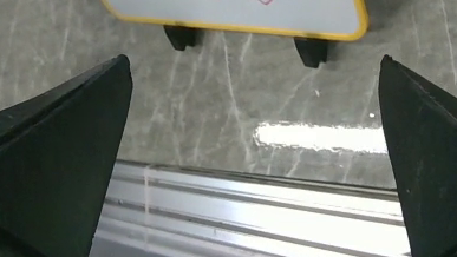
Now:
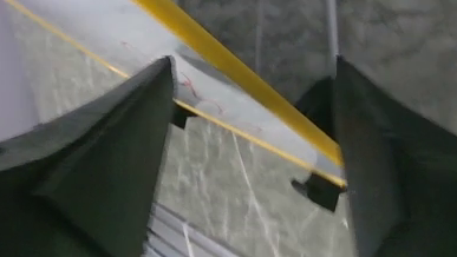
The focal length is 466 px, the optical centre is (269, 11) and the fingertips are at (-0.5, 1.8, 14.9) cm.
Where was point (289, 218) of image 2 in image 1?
[267, 111]
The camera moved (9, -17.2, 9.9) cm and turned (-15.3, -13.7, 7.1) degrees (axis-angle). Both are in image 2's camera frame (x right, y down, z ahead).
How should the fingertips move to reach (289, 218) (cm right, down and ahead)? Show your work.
Match in image 1: (267, 111)
Lens distortion: small
With the camera's turn undone = (267, 111) rotated by (15.3, 13.7, -7.1) degrees = (385, -22)
Disparity in y = -22 − 218 = -240 px
Pixels from centre = -22 − 11 = -33 px
Depth = (focal length × move down − pixels from centre × move ahead) ÷ disparity = (466 × (-17.2) − (-33) × 9.9) ÷ (-240) = (-8015.2 − (-326.7)) ÷ (-240) = -7688.5 ÷ (-240) = 32.0 cm
Right of the camera = (x − centre x) × depth ÷ focal length = (289 − 269) × 32.0 ÷ 466 = 1.4 cm
Down from the camera = (y − centre y) × depth ÷ focal length = (218 − 11) × 32.0 ÷ 466 = 14.2 cm
From the fingertips = (right, down, depth) − fingertips = (1.4, 14.2, 32.0) − (-0.5, 1.8, 14.9) = (1.9, 12.4, 17.1) cm
Between the fingers? no
